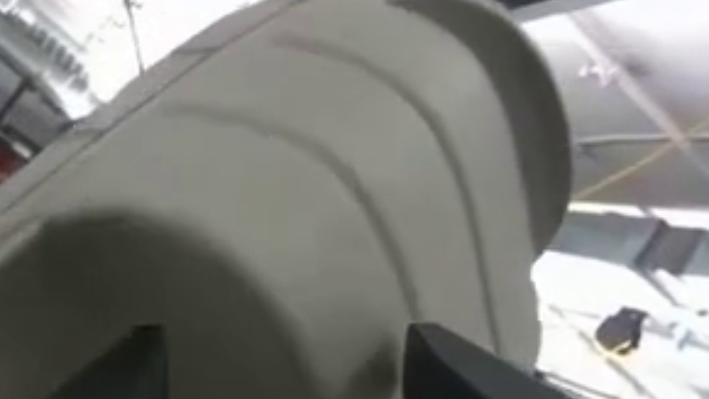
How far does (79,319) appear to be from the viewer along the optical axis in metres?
0.100

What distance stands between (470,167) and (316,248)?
4.5 centimetres

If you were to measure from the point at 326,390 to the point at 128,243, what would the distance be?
31 mm

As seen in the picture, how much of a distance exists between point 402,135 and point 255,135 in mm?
25

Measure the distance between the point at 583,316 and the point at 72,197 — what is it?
5.340 m

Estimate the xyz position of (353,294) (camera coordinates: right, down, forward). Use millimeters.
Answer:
(-1, 13, 108)

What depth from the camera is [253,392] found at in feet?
0.329

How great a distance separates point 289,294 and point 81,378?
0.028m

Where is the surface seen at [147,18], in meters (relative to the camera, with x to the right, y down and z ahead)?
(-1.152, -1.009, 4.323)

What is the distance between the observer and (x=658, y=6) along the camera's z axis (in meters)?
3.223

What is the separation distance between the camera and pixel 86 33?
14.693 ft

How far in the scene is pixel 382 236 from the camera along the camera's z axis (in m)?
0.116

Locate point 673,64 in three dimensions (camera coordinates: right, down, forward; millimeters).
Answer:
(1270, -544, 3517)

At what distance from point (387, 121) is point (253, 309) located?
4.3 cm

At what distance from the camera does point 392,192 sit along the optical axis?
119mm

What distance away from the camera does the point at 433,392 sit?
0.313 feet

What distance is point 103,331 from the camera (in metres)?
0.101

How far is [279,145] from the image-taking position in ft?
0.367
